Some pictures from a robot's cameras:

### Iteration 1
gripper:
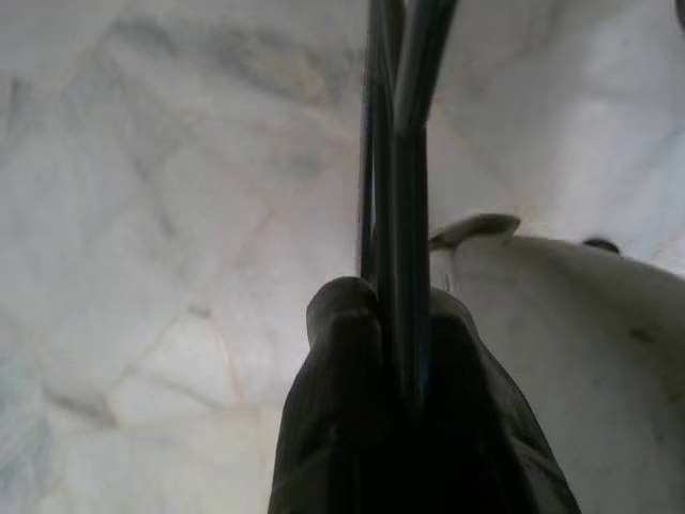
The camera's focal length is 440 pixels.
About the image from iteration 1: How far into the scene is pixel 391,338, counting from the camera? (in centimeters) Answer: 6.5
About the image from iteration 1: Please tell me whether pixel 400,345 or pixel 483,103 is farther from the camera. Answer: pixel 483,103

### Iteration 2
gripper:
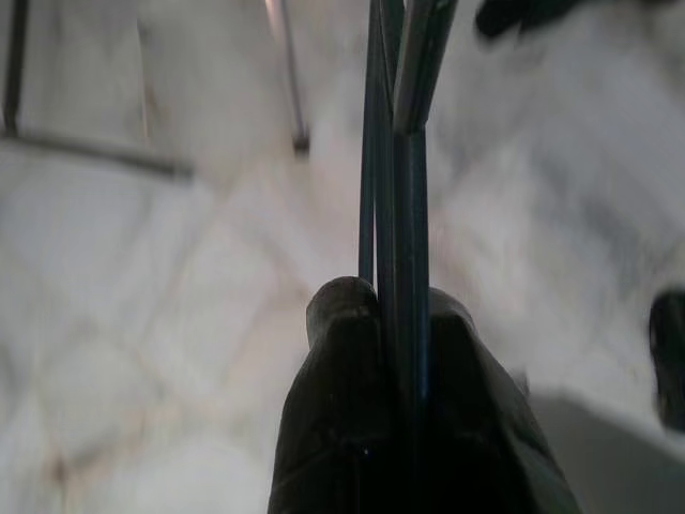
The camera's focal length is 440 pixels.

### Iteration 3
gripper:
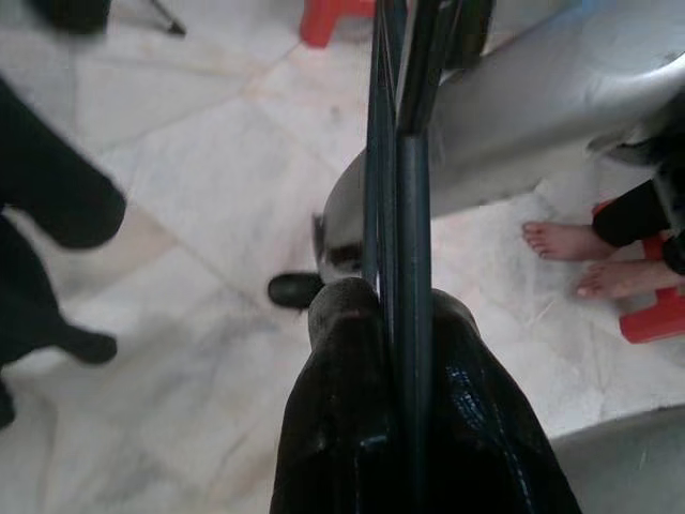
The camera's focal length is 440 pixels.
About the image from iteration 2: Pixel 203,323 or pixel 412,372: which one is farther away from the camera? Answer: pixel 203,323
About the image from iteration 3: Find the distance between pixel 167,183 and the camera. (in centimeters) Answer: 80.6
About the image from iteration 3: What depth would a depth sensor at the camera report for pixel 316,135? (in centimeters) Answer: 90.7
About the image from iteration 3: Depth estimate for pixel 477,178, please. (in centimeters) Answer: 28.8
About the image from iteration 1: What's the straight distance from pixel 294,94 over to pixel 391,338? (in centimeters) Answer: 57.2
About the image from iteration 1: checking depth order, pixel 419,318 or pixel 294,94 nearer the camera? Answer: pixel 419,318
